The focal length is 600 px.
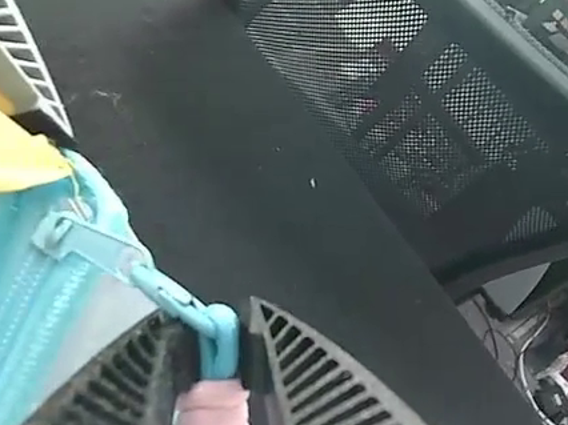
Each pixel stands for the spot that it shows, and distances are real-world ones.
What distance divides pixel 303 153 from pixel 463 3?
6.87 inches

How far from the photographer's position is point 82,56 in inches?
18.55

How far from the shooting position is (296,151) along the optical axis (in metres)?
0.53

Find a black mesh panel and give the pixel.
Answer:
(407, 100)

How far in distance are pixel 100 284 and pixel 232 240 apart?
0.29 metres

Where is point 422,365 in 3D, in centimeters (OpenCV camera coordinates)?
(10.3, 11.5, 45.5)

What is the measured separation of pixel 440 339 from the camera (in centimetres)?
48.1

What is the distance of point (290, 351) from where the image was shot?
0.11m

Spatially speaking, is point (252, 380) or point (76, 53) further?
point (76, 53)

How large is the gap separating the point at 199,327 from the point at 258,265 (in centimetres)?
31.1

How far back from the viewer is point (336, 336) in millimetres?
431

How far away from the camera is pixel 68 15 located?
492 mm

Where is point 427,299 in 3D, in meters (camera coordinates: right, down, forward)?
(0.118, 0.071, 0.501)

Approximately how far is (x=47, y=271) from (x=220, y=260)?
0.28 meters

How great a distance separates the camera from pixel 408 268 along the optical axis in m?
0.51

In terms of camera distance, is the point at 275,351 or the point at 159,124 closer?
the point at 275,351

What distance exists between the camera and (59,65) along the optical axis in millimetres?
454

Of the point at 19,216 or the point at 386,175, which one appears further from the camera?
the point at 386,175
